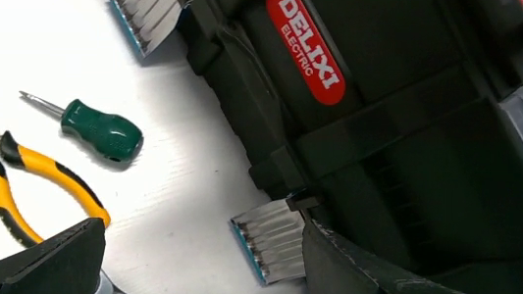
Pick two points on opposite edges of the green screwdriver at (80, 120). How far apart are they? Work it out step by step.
True size ~ 9.8 cm
Edge pixels: (21, 91), (139, 150)
Apparent size = sqrt((139 - 21)**2 + (150 - 91)**2) = 132 px
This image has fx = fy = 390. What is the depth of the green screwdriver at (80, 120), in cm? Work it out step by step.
Depth = focal length * true size / apparent size = 390 * 9.8 / 132 = 29.0 cm
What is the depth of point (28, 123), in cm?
28.9
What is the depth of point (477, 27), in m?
0.182
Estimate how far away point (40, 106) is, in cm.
29.5
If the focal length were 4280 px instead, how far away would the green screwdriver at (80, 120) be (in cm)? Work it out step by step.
Depth = focal length * true size / apparent size = 4280 * 9.8 / 132 = 317.8 cm
